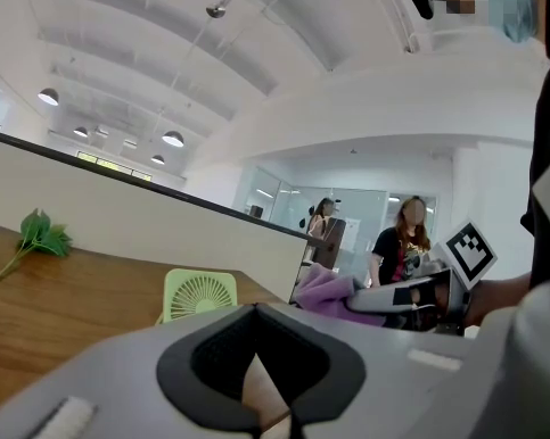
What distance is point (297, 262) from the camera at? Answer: Around 1.17 m
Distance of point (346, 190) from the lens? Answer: Around 3.83 m
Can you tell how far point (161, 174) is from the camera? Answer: Around 4.95 m
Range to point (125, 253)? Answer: Around 0.46 m
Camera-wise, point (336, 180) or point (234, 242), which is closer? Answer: Point (234, 242)
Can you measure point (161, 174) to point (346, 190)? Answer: Around 5.64 m
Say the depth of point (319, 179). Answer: Around 4.21 m
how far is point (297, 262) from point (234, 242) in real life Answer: Around 0.56 m
